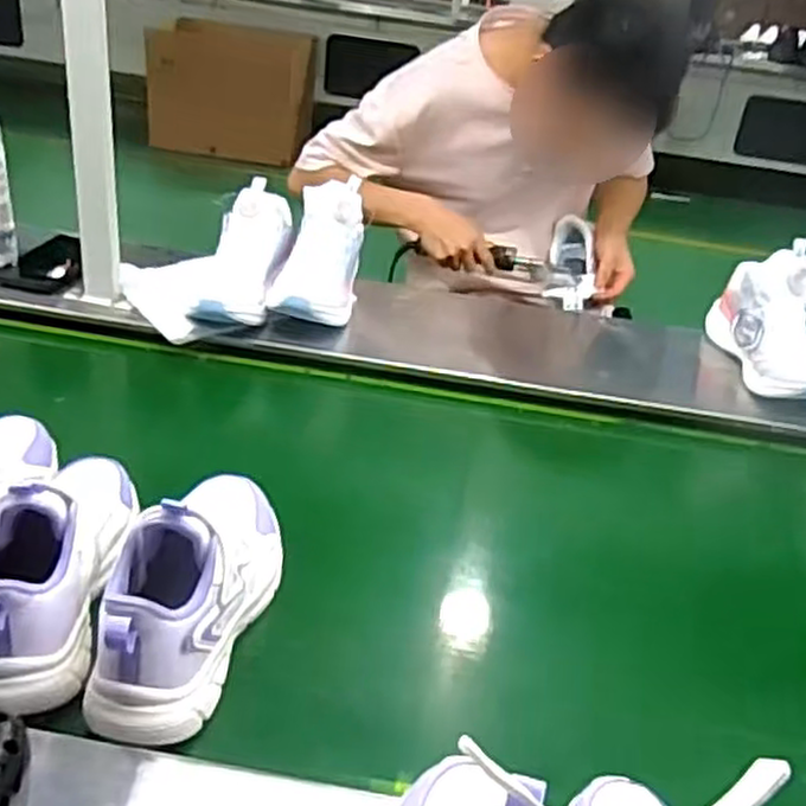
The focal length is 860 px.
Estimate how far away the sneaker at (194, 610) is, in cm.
63.4
